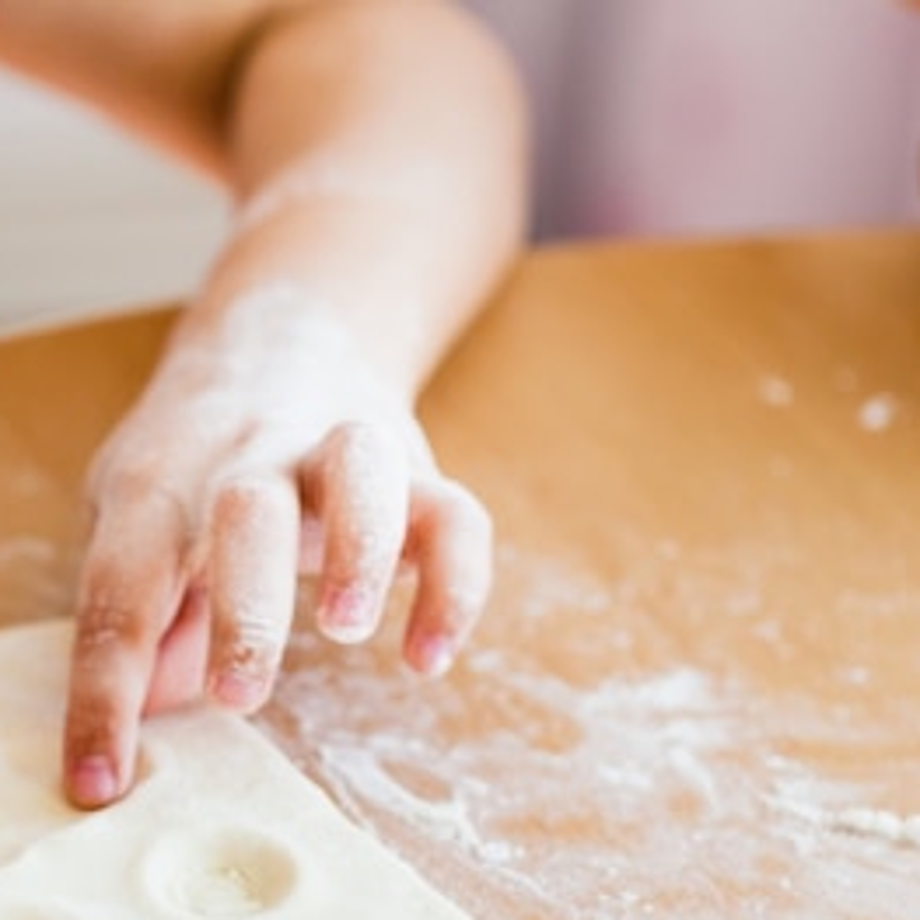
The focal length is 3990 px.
closer one (pixel (404, 687), pixel (799, 323)) = Pixel (404, 687).
the dough hole seen at (222, 872) range from camera = 71.7 centimeters.
estimated 3D distance, pixel (561, 837) to the dough hole seen at (222, 872) = 6.3 centimeters.
